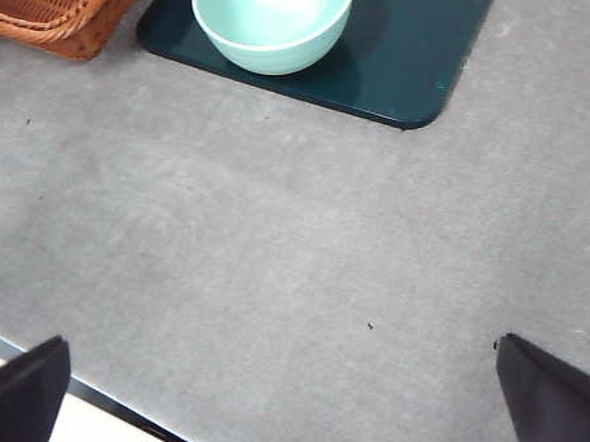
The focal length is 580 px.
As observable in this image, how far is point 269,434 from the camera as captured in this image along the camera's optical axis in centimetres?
34.4

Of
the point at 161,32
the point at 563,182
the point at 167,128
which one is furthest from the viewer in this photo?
the point at 161,32

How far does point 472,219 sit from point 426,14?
0.597ft

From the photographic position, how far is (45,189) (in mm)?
440

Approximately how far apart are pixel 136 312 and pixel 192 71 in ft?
0.673

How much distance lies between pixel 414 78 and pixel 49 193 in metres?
0.289

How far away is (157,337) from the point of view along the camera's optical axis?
1.241 feet

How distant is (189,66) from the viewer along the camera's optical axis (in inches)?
18.87

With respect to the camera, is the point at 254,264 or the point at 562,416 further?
the point at 254,264

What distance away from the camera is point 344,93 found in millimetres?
444

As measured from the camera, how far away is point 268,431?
34.6 cm

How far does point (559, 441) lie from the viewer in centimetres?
10.1

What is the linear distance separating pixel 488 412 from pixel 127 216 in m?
0.271

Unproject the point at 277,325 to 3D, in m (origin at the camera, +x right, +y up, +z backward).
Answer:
(-0.011, -0.067, -0.373)

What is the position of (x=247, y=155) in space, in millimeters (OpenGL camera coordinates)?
(-35, 49, -433)

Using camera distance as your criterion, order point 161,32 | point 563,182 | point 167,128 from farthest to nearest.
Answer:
point 161,32 → point 167,128 → point 563,182

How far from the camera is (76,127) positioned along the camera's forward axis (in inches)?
18.24

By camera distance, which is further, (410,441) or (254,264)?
(254,264)

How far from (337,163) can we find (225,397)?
7.02 inches

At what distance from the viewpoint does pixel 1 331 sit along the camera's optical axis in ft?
1.289

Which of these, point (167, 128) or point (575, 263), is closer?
point (575, 263)

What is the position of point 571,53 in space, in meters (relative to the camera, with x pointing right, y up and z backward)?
(0.205, 0.125, -0.439)

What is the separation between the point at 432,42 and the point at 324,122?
0.353 feet
